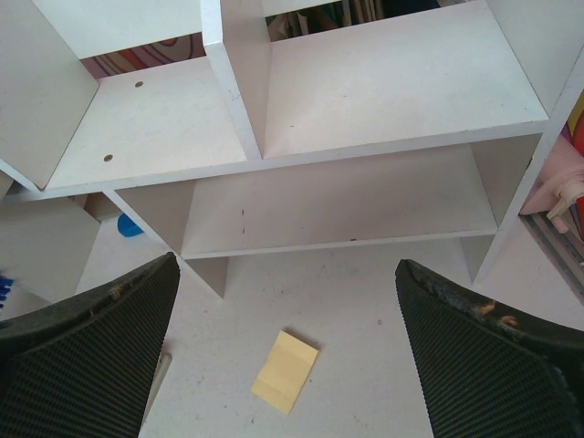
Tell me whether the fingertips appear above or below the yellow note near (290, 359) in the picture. The fingertips appear above the yellow note near (290, 359) in the picture.
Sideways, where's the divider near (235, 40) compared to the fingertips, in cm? Approximately 3.2cm to the left.
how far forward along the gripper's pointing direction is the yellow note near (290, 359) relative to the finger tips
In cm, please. 6.1cm ahead.
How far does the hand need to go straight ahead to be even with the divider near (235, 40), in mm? 131mm ahead.
